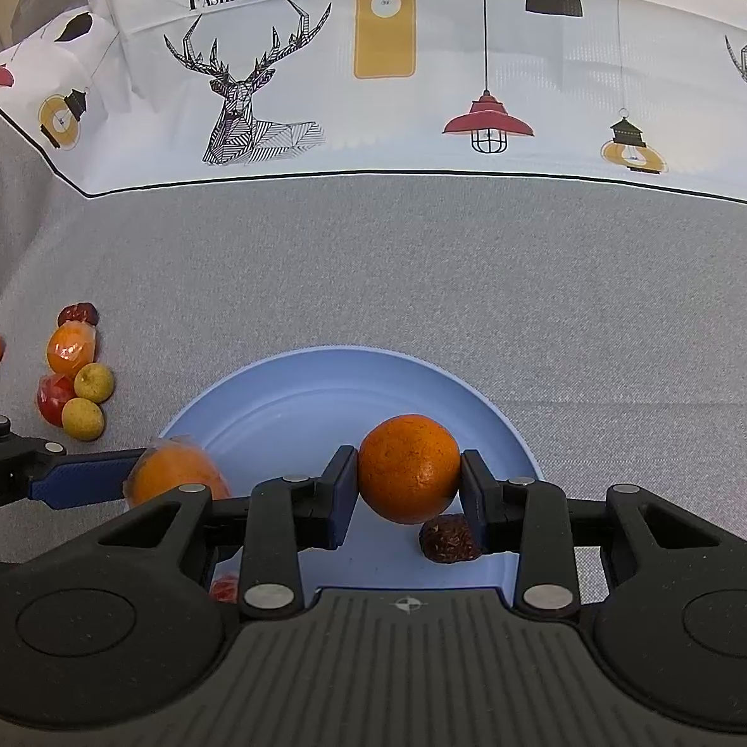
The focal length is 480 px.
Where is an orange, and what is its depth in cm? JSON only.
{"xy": [408, 459], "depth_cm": 13.5}
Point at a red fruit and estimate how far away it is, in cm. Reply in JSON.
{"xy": [57, 391], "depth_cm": 23.8}
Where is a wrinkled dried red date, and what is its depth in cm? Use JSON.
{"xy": [447, 539], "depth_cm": 19.2}
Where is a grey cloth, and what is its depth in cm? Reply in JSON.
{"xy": [725, 356], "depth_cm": 25.6}
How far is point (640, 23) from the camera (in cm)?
35.3
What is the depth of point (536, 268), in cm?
30.6
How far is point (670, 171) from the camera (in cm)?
36.7
